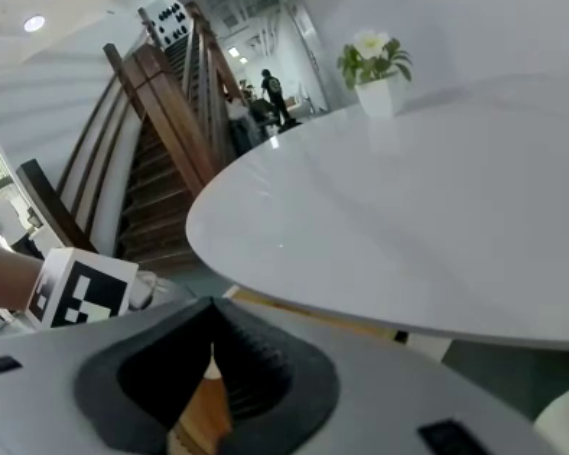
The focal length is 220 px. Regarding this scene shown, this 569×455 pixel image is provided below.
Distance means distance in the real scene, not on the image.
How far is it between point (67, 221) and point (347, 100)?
321.8 centimetres

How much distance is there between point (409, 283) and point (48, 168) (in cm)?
228.7

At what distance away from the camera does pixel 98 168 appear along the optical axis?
5.320 ft

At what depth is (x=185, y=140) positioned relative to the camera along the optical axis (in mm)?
839

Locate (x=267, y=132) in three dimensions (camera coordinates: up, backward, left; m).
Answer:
(1.732, -3.755, 0.245)

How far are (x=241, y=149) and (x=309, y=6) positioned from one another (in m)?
1.915

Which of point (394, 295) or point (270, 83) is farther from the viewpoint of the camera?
point (270, 83)

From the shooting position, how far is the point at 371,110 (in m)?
0.359

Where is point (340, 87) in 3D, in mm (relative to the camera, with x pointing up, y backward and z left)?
(1699, -2454, -787)

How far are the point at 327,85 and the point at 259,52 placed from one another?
2.688m

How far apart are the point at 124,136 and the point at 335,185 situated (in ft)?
9.469

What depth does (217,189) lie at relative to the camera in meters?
0.382

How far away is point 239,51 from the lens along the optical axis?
13.663 feet

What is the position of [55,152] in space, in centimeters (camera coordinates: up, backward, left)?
(61.3, -115.2, 199.3)

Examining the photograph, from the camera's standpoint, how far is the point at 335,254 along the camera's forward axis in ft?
0.571

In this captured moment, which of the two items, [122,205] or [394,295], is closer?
[394,295]

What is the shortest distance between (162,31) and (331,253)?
7.402 meters

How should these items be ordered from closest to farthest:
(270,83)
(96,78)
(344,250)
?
(344,250) → (96,78) → (270,83)

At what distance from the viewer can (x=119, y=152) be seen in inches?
75.62

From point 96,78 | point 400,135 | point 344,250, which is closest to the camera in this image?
point 344,250

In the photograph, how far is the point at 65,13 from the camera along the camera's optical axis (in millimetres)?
1733

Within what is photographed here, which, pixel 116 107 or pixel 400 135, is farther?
pixel 116 107

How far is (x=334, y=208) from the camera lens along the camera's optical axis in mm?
221
